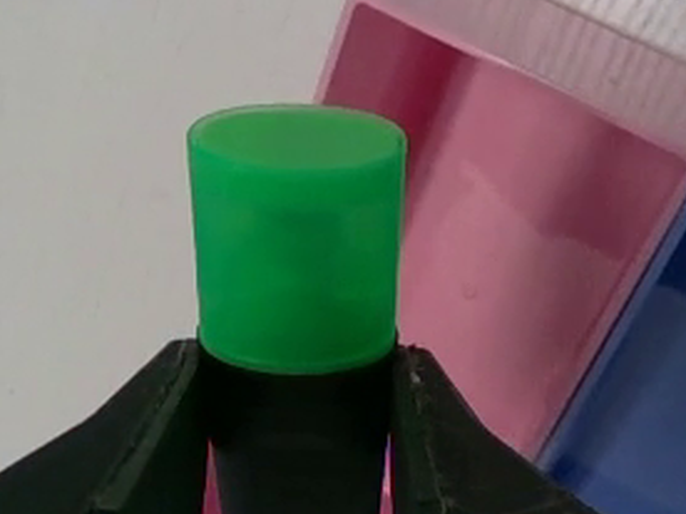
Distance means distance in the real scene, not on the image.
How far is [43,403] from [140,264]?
0.277ft

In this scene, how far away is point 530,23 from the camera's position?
0.703 ft

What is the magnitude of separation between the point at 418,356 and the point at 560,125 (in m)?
0.131

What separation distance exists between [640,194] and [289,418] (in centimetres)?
14.5

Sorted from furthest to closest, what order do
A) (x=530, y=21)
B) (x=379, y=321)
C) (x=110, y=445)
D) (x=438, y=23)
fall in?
(x=530, y=21) > (x=438, y=23) > (x=379, y=321) > (x=110, y=445)

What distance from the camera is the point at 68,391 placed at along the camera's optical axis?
368 mm

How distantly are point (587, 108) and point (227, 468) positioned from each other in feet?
0.297

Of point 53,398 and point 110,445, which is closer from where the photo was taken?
point 110,445

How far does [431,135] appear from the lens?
10.55 inches

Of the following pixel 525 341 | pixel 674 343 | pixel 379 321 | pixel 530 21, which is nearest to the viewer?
pixel 379 321

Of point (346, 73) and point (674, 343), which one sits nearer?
point (346, 73)

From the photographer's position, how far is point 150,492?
0.347 feet

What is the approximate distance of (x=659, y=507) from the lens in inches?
10.72

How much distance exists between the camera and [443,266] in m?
0.280

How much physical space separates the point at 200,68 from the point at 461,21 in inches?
4.77

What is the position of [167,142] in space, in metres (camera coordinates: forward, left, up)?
(0.310, 0.056, 0.036)

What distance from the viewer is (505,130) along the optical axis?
0.259 m

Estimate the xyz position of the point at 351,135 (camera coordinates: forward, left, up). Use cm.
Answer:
(13.0, -0.1, 1.6)

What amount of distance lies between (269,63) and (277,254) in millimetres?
172

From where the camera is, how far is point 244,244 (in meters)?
0.124

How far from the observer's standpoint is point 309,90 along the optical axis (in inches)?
11.13

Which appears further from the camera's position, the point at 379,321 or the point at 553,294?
the point at 553,294

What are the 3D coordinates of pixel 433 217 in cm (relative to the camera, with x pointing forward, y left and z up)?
(27.7, -2.6, 1.1)
